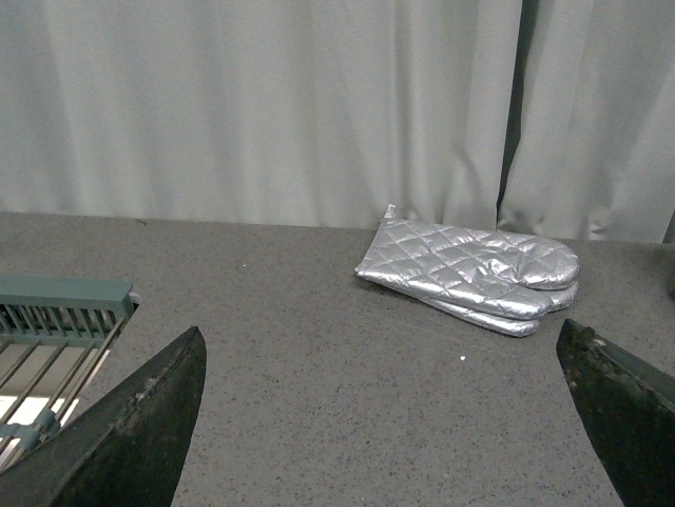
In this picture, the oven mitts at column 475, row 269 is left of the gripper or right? right
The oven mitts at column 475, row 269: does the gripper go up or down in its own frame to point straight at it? down
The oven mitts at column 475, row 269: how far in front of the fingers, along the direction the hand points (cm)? 35.6
